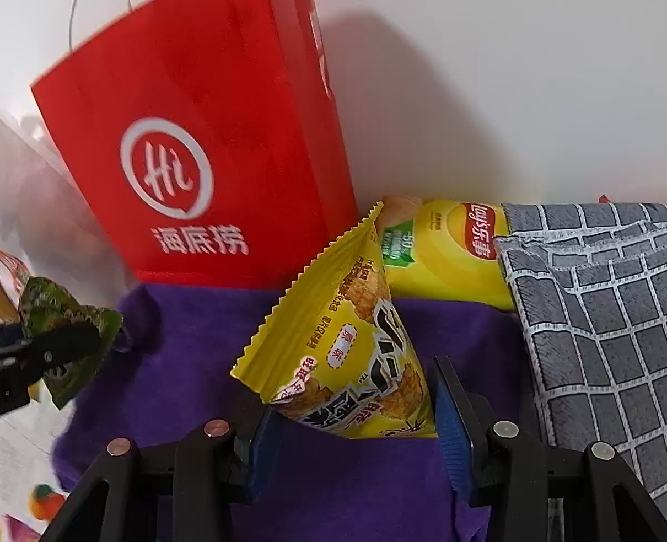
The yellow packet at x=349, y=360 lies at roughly 2.9 inches from the camera.
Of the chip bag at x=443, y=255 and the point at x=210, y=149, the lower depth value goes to the point at x=210, y=149.
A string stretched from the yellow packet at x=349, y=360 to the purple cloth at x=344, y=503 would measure 6.5 inches.
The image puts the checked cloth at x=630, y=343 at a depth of 7.0 inches.
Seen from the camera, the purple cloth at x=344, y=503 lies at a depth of 7.1 inches.
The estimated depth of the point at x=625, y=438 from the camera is 5.3 inches.
